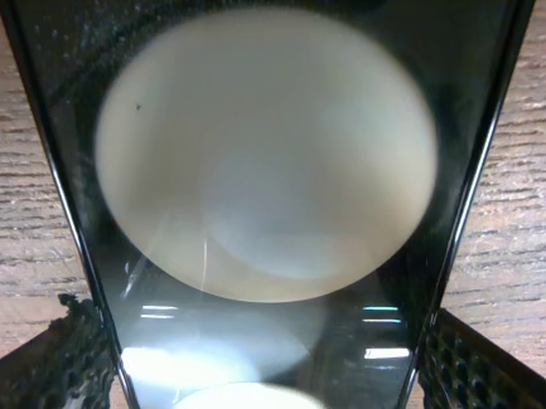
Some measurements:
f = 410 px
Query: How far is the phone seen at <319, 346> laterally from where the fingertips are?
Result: Right by 11 mm
